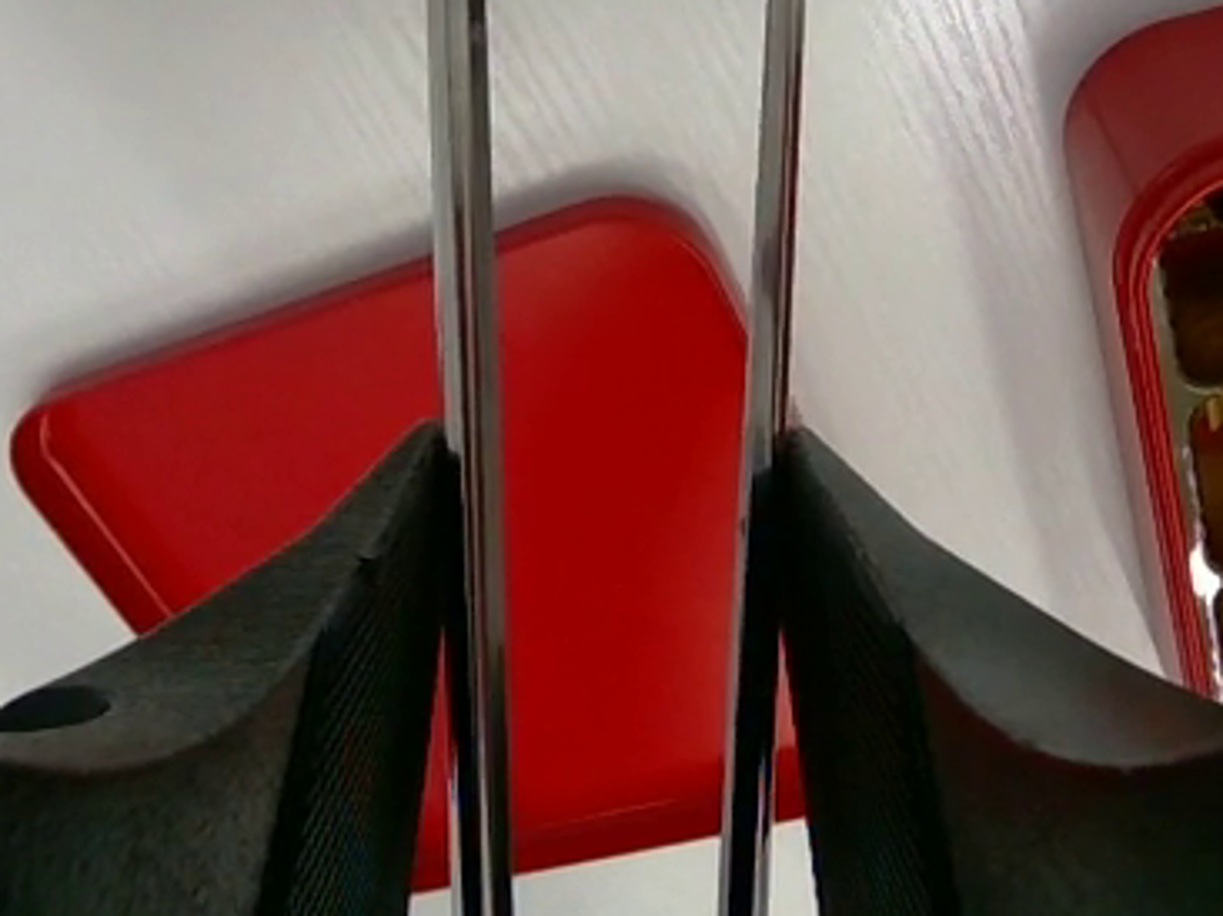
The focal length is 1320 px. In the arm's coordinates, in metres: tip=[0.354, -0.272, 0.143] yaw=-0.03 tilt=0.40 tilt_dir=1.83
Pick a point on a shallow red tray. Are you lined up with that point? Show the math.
Shallow red tray: at (182, 466)
Spot straight below the gripper: (692, 83)
Gap right in the picture ~ -0.126 m
Gap up in the picture ~ -0.108 m
Picture right, in the arm's axes = (cos(yaw), sin(yaw)) = (cos(-0.03), sin(-0.03)) = (1.000, -0.030)
Picture up, in the arm's axes = (-sin(yaw), cos(yaw)) = (0.030, 1.000)
Move = gap right * picture right + gap up * picture up = -0.126 * (1.000, -0.030) + (-0.108) * (0.030, 1.000) = (-0.129, -0.104) m
Target = tip + move = (0.354, -0.272) + (-0.129, -0.104) = (0.225, -0.376) m
Length of the move = sqrt((-0.129)**2 + (-0.104)**2) = 0.166 m
Lined up (within 0.02 m)? 0.166 >= 0.02, so no
